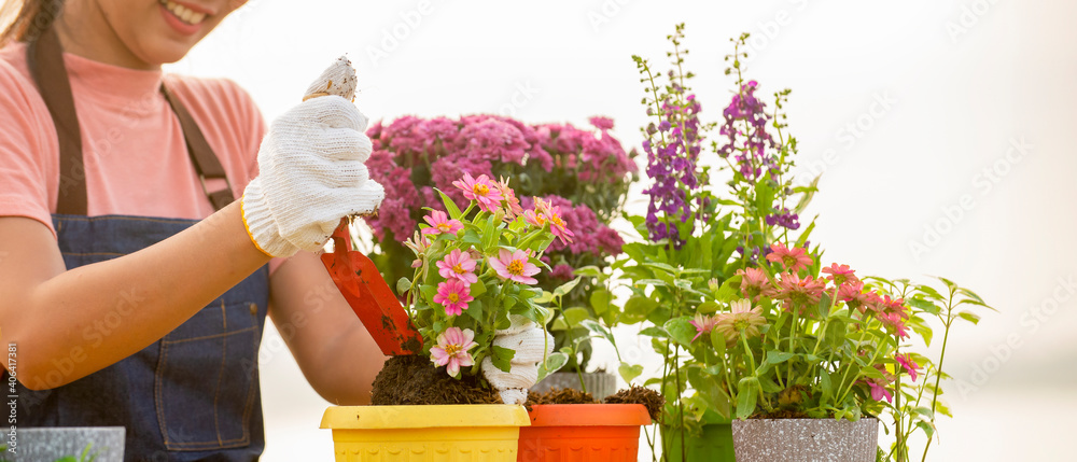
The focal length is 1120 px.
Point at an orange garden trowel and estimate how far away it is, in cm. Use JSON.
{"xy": [357, 263], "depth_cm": 87.2}
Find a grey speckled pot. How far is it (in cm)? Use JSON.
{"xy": [572, 381], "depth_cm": 128.4}
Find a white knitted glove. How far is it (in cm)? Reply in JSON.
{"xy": [311, 169], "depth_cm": 86.7}
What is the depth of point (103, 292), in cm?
95.5
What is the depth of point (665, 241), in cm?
108.4
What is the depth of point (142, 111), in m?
1.29
